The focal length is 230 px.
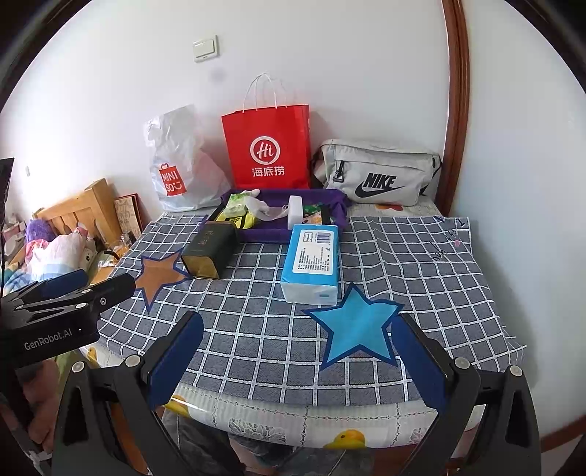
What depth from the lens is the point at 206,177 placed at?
591 mm

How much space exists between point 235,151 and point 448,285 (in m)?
0.63

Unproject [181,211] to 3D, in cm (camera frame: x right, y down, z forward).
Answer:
(-37.6, -12.3, 65.2)

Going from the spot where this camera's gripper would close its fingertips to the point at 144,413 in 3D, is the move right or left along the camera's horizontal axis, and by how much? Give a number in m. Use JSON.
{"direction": "left", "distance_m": 0.046}

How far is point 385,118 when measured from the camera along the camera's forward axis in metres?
0.59

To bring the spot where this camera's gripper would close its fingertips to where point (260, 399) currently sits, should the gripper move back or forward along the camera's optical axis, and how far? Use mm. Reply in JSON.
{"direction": "forward", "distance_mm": 118}

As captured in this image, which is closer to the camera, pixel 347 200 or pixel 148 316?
pixel 148 316

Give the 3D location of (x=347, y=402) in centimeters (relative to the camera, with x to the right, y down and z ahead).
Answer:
(6.5, 20.1, 24.0)

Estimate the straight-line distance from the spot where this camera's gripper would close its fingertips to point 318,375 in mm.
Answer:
200

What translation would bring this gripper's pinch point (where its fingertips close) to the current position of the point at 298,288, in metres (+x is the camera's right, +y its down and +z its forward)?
(0.000, 0.026, 0.221)

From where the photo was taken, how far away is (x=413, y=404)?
0.734 feet

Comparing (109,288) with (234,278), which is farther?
(234,278)

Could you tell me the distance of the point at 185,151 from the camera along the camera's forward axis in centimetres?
51.3

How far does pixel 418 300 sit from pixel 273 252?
0.31 meters

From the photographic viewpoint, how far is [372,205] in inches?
24.30

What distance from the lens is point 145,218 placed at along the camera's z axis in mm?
903

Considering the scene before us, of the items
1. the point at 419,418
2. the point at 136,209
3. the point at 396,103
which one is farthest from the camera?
the point at 136,209

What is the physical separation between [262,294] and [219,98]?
2.052 feet

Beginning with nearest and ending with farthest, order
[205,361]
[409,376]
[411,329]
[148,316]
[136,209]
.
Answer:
[411,329]
[409,376]
[205,361]
[148,316]
[136,209]

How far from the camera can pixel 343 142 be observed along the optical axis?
22.02 inches

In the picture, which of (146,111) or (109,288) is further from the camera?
(146,111)

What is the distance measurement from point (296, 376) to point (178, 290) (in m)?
0.29

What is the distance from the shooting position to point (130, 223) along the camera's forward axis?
85.2 centimetres

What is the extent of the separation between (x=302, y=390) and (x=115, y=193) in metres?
1.16

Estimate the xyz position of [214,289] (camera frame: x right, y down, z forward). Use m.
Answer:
(-0.159, 0.078, 0.406)

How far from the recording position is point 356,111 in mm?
590

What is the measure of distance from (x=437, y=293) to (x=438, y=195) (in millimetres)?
525
